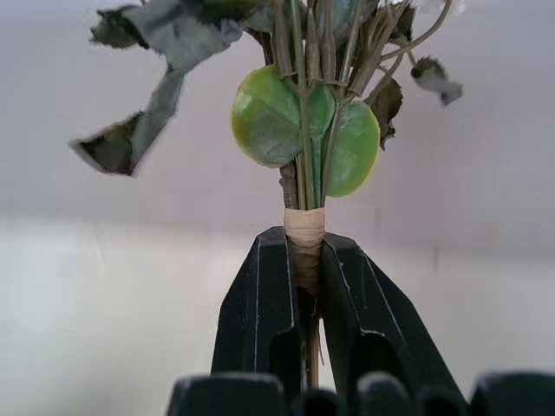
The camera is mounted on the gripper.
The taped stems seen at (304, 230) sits 8.8 cm from the camera.
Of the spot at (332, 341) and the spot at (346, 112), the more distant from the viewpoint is the spot at (346, 112).
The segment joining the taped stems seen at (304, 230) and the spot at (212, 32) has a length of 5.1 cm.
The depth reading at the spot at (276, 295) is 6.3 cm.
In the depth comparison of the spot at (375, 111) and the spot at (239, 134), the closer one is the spot at (239, 134).
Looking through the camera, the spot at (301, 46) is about 8.3 cm away.
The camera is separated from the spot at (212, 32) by 7.2 cm.
